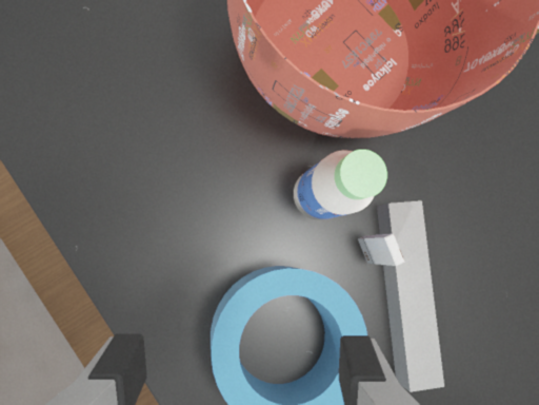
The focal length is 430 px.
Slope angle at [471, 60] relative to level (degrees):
82 deg
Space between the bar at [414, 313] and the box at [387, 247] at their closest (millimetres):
7 millimeters
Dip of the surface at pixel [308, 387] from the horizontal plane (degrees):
90 deg
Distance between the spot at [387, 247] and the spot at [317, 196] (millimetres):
68 millimeters
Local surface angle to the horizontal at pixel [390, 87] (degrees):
0 deg
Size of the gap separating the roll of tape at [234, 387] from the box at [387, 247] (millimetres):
40 millimeters
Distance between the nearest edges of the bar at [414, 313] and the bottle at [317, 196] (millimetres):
31 millimeters
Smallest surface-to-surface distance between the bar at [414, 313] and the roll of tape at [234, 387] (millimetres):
39 millimeters
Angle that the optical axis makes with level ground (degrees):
79 deg
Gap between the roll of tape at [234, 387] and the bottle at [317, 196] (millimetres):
43 millimeters
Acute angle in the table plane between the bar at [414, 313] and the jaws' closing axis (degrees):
85 deg
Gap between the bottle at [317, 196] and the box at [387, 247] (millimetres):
29 millimeters
